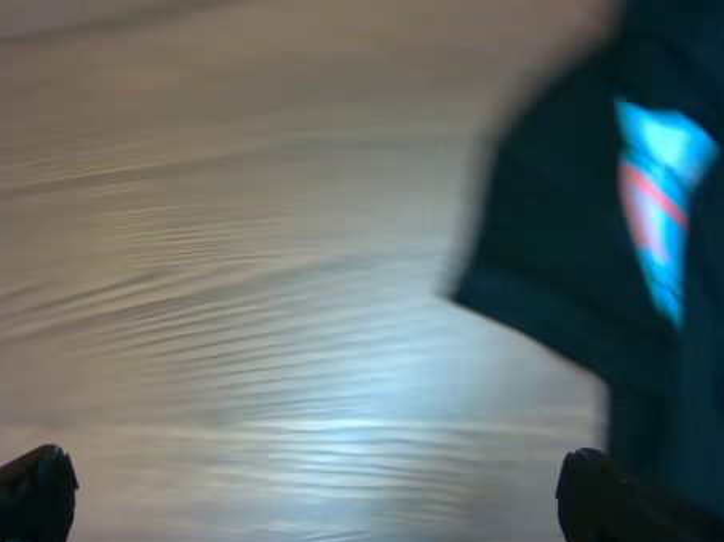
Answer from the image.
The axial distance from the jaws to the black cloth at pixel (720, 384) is 18 centimeters.
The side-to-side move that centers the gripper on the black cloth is 24 centimeters right.
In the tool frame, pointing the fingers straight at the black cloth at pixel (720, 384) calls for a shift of 24 centimeters right and 11 centimeters down.
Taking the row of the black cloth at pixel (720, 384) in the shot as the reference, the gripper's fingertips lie below it.
